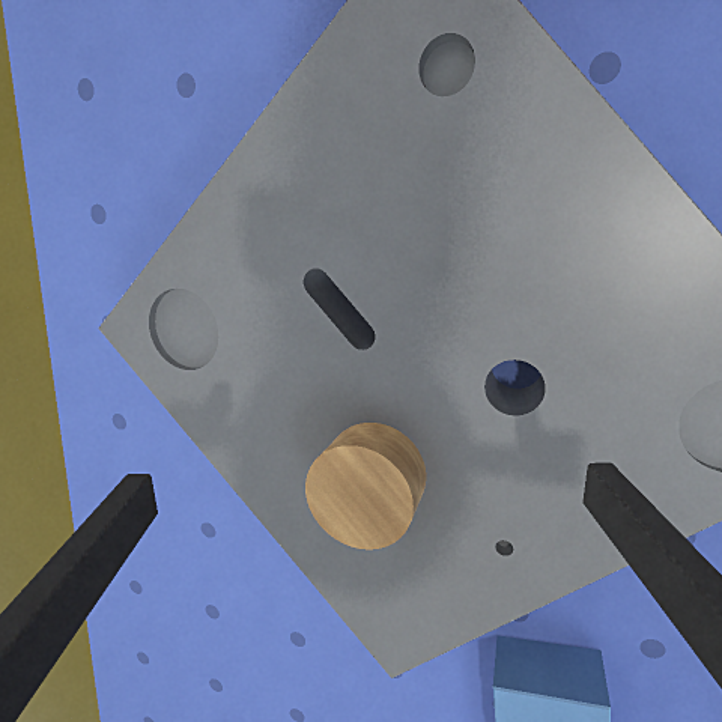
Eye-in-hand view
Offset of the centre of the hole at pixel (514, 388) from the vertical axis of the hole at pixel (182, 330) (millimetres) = 143
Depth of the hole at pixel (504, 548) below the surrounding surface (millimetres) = 6
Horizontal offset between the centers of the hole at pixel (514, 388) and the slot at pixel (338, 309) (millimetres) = 72
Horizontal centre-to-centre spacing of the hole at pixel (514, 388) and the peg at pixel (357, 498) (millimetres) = 67
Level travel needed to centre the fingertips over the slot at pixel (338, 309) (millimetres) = 48
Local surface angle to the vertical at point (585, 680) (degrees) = 0
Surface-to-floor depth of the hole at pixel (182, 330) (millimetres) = 4
